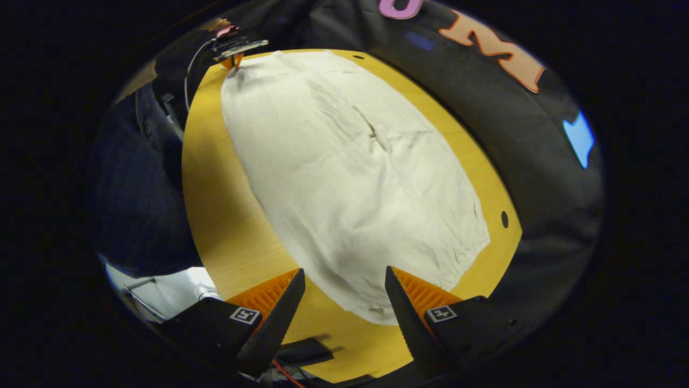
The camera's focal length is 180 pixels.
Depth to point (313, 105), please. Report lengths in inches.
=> Approximately 10 in
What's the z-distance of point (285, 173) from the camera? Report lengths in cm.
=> Approximately 20 cm
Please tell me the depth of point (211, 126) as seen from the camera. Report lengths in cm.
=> Approximately 20 cm
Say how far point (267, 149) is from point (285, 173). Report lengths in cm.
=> Approximately 5 cm
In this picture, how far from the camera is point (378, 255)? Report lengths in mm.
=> Approximately 188 mm
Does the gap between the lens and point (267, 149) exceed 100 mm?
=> Yes
